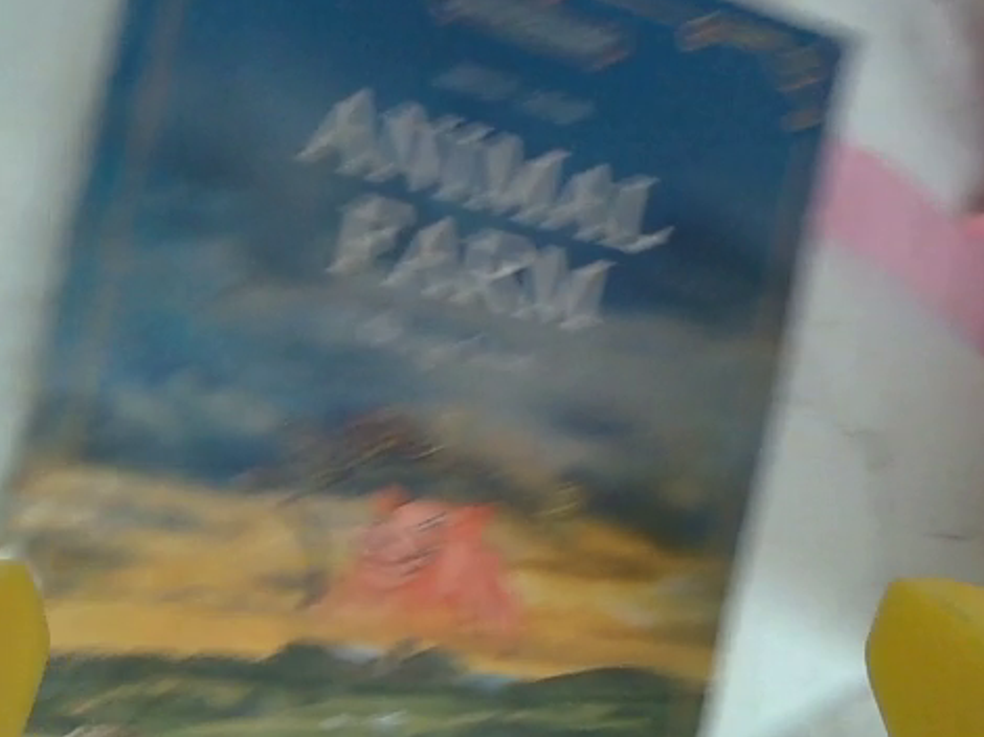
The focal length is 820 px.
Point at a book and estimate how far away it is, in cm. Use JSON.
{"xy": [432, 386], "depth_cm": 17.7}
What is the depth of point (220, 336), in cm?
16.2
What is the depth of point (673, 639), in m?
0.20
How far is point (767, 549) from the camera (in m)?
0.21
